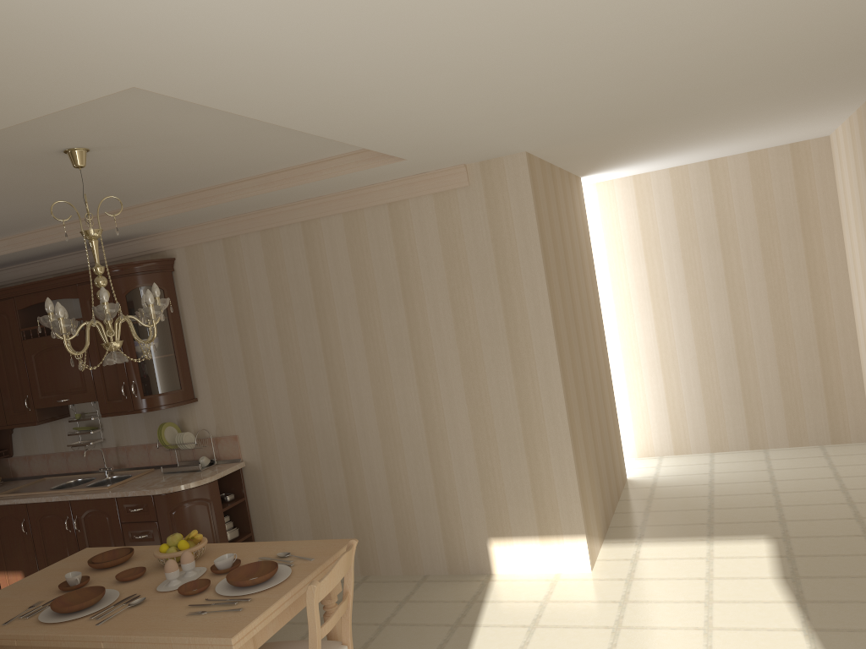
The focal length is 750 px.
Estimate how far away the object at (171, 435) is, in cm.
526.9
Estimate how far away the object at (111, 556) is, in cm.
351.5
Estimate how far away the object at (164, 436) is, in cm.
527.6
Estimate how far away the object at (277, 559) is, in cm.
318.8
